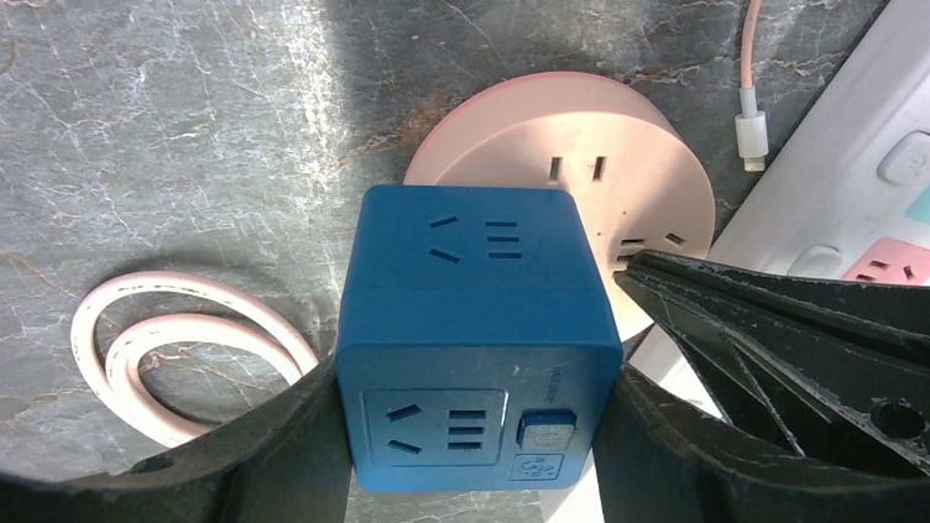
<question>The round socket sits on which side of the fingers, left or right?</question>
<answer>Right</answer>
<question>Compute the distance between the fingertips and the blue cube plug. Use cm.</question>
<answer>4.5 cm</answer>
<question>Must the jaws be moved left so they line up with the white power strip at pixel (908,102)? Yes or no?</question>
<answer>No</answer>
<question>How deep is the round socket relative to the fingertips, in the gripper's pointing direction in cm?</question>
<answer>4.1 cm</answer>
